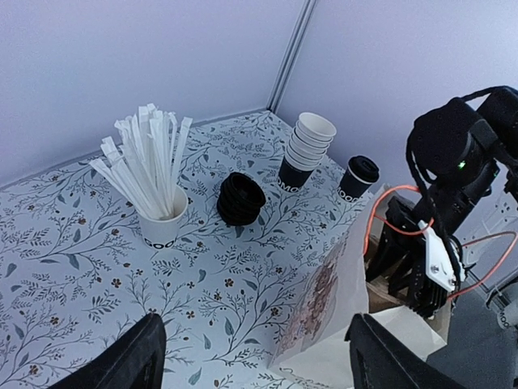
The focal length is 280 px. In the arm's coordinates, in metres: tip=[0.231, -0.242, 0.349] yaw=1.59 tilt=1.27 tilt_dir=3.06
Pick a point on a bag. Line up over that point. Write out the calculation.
Bag: at (340, 300)
Spot straight below the gripper: below the image
Offset right in the image ≈ 0.124 m
Offset up in the image ≈ 0.076 m
Image right, in the arm's axes = (cos(yaw), sin(yaw)) = (cos(1.59), sin(1.59)) = (-0.019, 1.000)
Image up, in the arm's axes = (-sin(yaw), cos(yaw)) = (-1.000, -0.019)
Move = offset right × image right + offset up × image up = 0.124 × (-0.019, 1.000) + 0.076 × (-1.000, -0.019) = (-0.078, 0.123) m
Target = tip + move = (0.231, -0.242) + (-0.078, 0.123) = (0.153, -0.119) m
Length of the move = √((-0.078)² + 0.123²) = 0.146 m
Already lined up (within 0.02 m)? 0.146 ≥ 0.02, so no
